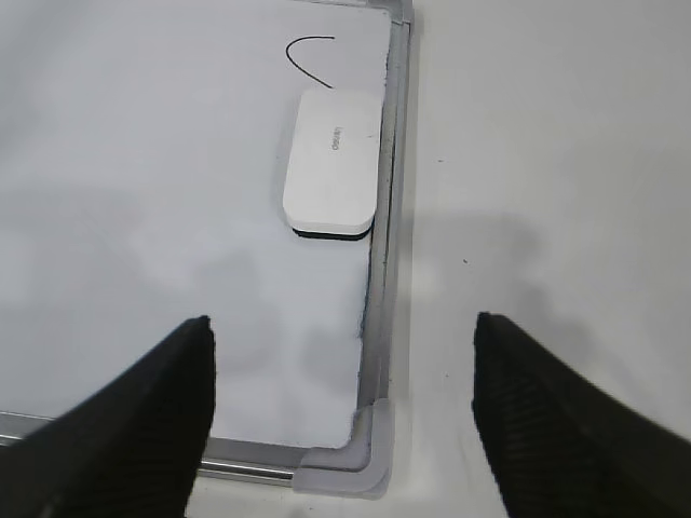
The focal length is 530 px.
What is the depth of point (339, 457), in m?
0.279
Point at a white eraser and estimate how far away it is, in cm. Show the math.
Location: (332, 178)
Edge pixels: (290, 160), (377, 166)
Size in pixels = √((377 - 290)² + (166 - 160)²) = 87 px
True size ≈ 6.0 cm
Distance from the camera = focal length × true size / size in pixels = 530 × 6.0 / 87 = 36.6 cm
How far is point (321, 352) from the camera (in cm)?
31.4
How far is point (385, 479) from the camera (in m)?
0.278
